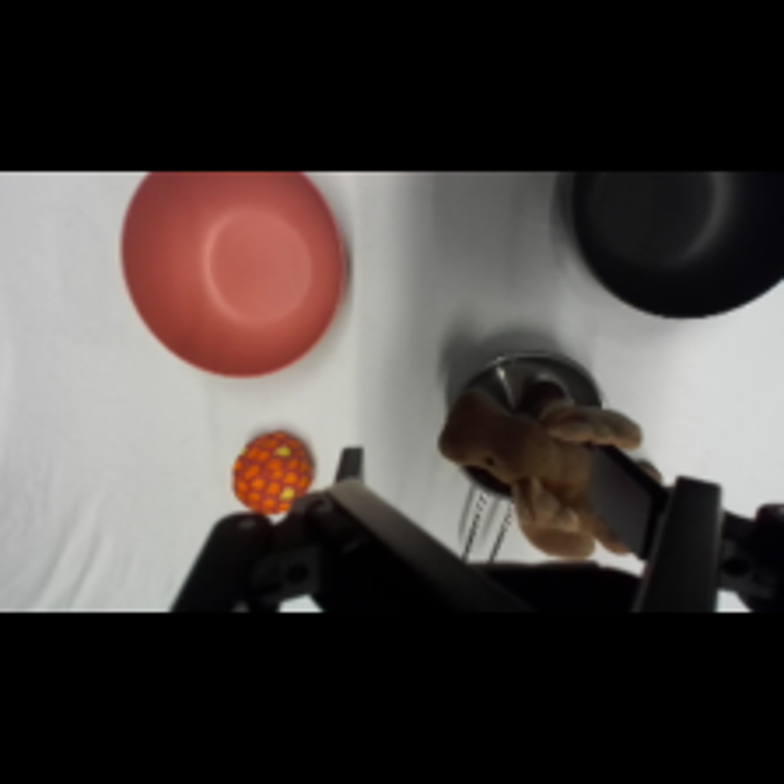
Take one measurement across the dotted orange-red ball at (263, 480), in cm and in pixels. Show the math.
Real size: about 7.4 cm
Endpoints: (243, 502), (302, 442)
Apparent size = sqrt((302 - 243)^2 + (502 - 442)^2) = 84 px
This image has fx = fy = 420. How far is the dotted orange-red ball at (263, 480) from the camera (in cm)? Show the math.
Distance from the camera = focal length * real size / apparent size = 420 * 7.4 / 84 = 37.0 cm
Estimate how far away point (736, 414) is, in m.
0.39
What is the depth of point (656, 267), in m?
0.36
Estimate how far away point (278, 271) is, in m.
0.38
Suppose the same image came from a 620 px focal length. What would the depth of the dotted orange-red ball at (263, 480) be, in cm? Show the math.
Distance from the camera = focal length * real size / apparent size = 620 * 7.4 / 84 = 54.6 cm
